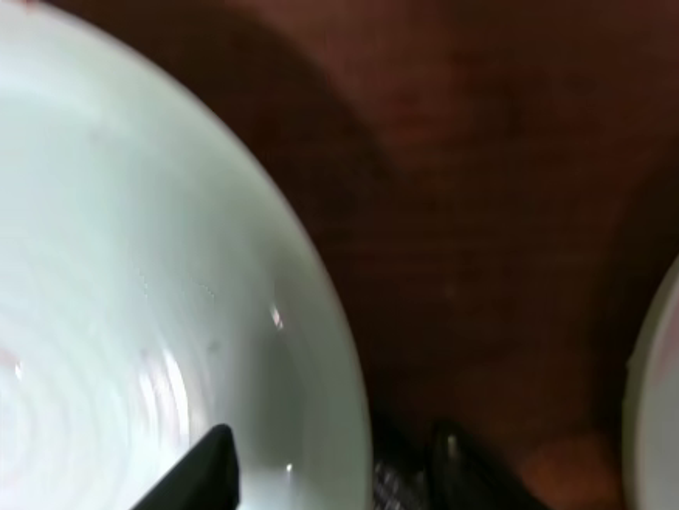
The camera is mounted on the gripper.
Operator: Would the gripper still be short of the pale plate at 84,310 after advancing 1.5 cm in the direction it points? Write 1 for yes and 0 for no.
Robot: 1
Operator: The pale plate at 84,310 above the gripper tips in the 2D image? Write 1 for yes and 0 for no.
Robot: 1
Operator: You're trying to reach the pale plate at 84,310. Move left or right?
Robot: left
